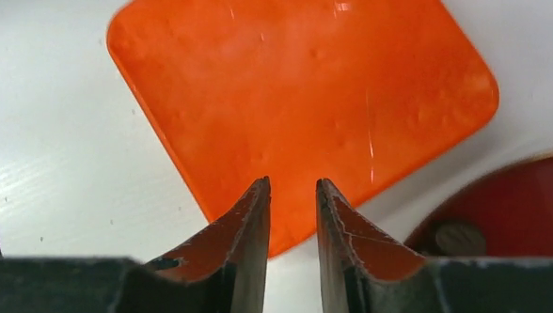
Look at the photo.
Operator: What's the distance to the point at column 395, row 26 from the camera position (cm)? Just the number.
Robot: 22.4
Operator: What depth would a depth sensor at the camera report for the point at column 363, row 153 (cm)? Just the number.
Robot: 23.0
Operator: Compare the point at column 532, row 209 with the point at column 73, row 23: which one is closer to the camera?
Robot: point at column 532, row 209
